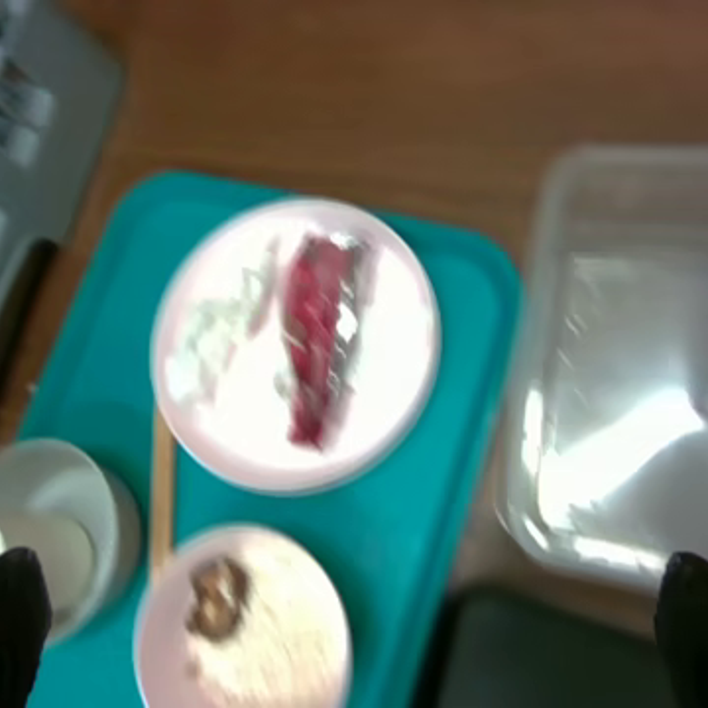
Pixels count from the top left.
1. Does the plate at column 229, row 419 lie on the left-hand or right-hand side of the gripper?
That's left.
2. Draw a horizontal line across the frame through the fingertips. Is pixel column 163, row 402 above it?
Yes.
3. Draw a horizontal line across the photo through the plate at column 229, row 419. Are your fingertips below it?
Yes.
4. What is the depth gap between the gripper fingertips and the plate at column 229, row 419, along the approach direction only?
283 millimeters along the approach axis.
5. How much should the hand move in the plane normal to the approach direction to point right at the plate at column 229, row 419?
Go 79 millimeters to the left and 139 millimeters down.
